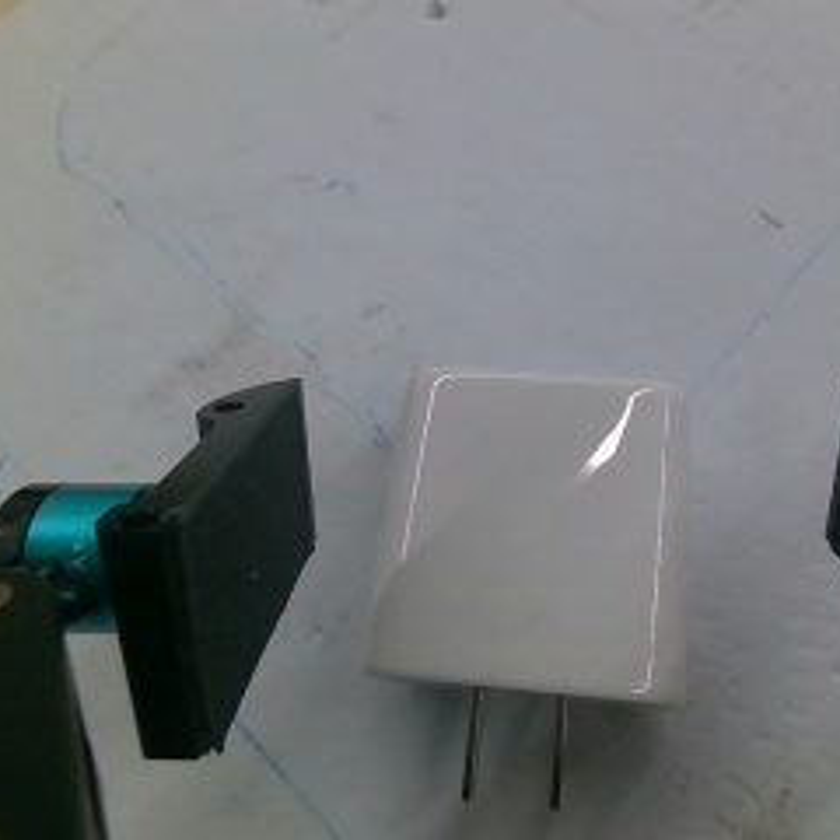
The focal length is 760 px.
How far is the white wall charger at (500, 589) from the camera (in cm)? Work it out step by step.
True span ≈ 4.5 cm
Endpoints: (380, 587), (681, 592)
Span in pixels = √((681 − 380)² + (592 − 587)²) = 301 px
Distance from the camera = focal length × true span / span in pixels = 760 × 4.5 / 301 = 11.4 cm
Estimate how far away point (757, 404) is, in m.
0.148
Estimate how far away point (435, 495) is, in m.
0.119
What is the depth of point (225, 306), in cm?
16.5
